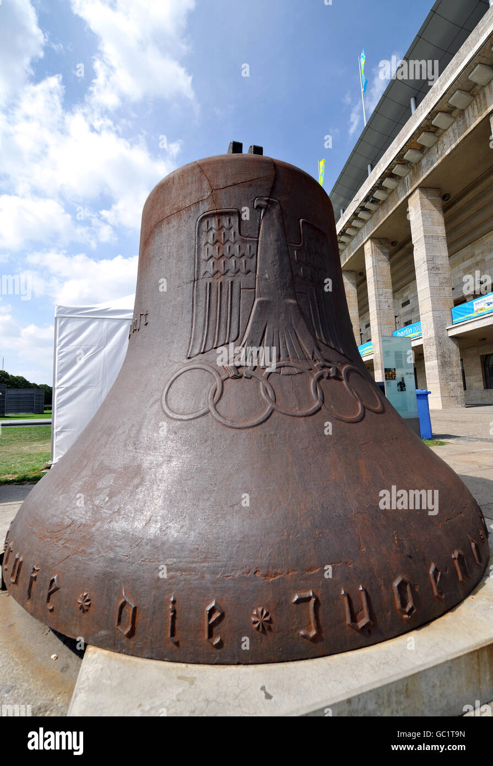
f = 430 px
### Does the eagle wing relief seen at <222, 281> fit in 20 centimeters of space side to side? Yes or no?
no

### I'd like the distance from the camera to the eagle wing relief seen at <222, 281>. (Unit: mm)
approximately 2991 millimeters

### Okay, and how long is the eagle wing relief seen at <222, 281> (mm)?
approximately 959 millimeters

